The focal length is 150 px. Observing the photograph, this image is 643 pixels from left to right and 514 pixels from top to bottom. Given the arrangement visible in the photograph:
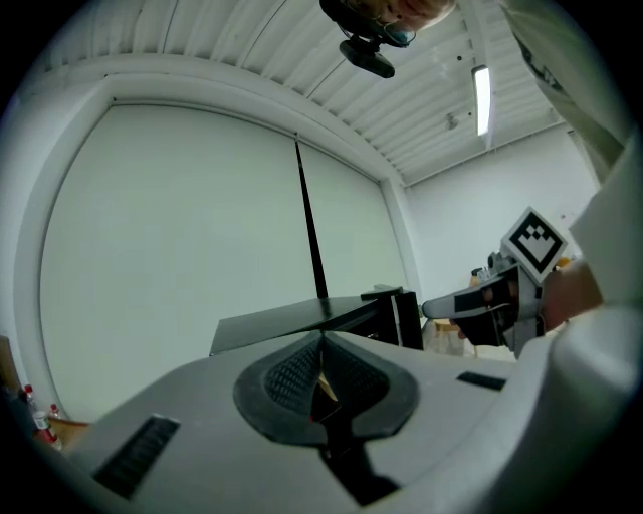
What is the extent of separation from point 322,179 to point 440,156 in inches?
110.47

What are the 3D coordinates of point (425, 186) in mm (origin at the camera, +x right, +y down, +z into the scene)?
(2267, -1552, 2762)

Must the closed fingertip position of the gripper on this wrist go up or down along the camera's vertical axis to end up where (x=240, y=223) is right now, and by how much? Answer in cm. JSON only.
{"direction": "up", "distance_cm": 25.9}

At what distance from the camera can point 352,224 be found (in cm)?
161.1

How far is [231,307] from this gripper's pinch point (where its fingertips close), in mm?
801

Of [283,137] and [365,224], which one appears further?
[365,224]

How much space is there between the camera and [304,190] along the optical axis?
49.92 inches

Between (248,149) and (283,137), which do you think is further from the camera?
(283,137)

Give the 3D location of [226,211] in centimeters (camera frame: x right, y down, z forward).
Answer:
(-57.0, -27.5, 80.4)

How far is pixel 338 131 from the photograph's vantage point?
1521mm

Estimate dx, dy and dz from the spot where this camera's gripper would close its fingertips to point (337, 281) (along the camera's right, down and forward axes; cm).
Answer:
(12.2, 15.4, 115.2)

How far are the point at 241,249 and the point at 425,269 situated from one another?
3098mm

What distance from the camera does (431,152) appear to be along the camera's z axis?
2.152 metres

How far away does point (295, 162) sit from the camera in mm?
1296

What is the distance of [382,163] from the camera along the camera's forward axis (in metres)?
2.250

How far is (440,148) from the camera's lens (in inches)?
79.76

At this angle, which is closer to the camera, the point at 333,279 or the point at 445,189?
the point at 333,279

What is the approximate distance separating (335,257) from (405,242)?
1.643 metres

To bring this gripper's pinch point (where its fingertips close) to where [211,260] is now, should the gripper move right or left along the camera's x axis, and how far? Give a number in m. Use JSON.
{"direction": "left", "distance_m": 0.586}

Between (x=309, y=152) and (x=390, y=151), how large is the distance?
160.7cm

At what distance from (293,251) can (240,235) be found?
0.377m

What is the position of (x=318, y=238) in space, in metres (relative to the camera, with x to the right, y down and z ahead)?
(-0.022, -0.153, 1.236)

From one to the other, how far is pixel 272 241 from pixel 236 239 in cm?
23.5

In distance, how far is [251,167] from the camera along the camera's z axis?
97.8 centimetres

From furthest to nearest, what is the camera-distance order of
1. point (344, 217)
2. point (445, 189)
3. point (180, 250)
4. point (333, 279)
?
point (445, 189) → point (344, 217) → point (333, 279) → point (180, 250)

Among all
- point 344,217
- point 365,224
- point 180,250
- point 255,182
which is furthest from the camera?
point 365,224

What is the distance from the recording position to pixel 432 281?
2812mm
